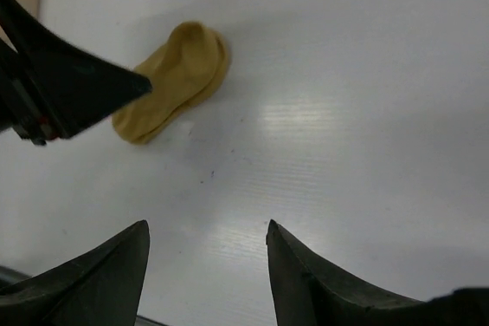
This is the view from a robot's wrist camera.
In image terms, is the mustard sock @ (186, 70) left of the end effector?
yes
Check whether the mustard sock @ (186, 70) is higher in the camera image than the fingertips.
yes
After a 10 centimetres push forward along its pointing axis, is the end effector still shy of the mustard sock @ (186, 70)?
yes
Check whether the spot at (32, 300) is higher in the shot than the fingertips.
no
